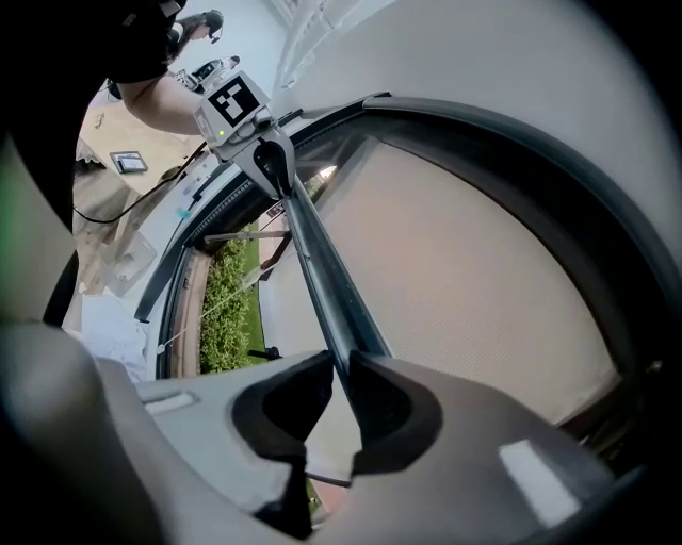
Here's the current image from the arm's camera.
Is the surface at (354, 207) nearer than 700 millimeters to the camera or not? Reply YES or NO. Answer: YES
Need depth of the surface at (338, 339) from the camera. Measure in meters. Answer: 0.122 meters
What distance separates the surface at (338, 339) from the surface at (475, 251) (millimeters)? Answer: 259 millimeters
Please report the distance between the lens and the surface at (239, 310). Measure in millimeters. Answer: 4155 millimeters
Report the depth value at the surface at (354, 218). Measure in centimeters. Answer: 43.0 centimeters
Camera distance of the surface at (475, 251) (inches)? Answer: 8.6 inches
